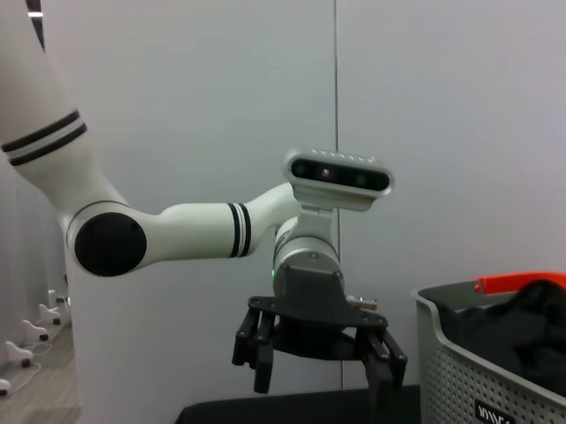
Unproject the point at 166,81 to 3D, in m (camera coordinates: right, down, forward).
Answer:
(-0.170, -0.184, 0.748)

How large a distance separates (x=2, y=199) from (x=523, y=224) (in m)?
3.127

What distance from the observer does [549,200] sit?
0.857 meters

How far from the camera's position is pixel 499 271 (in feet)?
2.827

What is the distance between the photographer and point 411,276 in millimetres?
844

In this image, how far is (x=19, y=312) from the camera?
354.7 cm

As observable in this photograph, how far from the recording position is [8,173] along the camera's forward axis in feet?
10.707

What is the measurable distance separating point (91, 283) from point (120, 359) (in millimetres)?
123

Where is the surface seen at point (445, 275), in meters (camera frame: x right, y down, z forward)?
(0.247, 0.097, 0.851)

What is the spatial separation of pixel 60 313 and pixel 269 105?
374.7 cm

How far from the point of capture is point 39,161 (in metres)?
0.439

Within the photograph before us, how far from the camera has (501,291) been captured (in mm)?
759

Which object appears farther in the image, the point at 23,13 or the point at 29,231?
the point at 29,231

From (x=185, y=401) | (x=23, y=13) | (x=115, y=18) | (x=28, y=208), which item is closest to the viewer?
(x=23, y=13)

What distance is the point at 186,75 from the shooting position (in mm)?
751

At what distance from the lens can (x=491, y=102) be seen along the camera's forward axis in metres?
0.820

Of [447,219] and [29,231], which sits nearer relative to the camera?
[447,219]

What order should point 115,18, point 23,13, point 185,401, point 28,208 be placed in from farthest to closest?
point 28,208
point 185,401
point 115,18
point 23,13

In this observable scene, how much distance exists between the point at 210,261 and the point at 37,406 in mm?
2458

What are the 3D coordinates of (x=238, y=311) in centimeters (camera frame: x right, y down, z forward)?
(-7.7, 14.8, 81.4)

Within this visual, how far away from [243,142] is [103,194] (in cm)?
33.0

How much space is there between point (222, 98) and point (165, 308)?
319 mm
